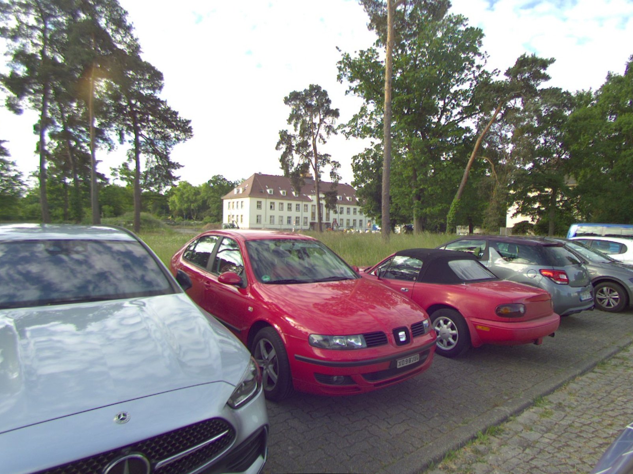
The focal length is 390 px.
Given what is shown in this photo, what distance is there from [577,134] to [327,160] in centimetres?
3199

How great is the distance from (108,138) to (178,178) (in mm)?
8430

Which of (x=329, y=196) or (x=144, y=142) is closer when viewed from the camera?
(x=144, y=142)

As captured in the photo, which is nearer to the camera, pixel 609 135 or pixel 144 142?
pixel 144 142

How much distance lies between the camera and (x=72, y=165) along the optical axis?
4349 centimetres

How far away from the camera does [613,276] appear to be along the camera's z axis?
8000mm

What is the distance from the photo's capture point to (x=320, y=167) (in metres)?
58.6

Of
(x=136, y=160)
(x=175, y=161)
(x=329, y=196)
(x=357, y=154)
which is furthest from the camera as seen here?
(x=357, y=154)

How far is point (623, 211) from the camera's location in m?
51.6

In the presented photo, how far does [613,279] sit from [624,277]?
0.20 m

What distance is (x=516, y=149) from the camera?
39757 mm

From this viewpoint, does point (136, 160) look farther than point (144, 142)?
No

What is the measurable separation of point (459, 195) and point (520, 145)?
767cm

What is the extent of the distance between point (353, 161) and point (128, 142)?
4536 cm

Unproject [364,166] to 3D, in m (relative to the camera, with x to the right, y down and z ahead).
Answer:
(9.37, -13.01, 75.22)

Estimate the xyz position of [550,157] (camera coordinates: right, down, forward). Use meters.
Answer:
(33.50, -11.01, 55.49)

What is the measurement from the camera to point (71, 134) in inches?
1863

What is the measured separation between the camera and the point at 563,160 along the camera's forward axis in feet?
169

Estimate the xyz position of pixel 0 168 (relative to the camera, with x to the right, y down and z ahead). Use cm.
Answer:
(-6282, -1318, 7918)

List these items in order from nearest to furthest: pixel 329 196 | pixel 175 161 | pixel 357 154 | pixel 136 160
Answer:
pixel 136 160, pixel 175 161, pixel 329 196, pixel 357 154

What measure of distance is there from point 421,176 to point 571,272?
129 feet

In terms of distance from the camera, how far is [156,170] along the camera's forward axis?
43746mm

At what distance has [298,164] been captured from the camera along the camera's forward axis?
56.7 meters
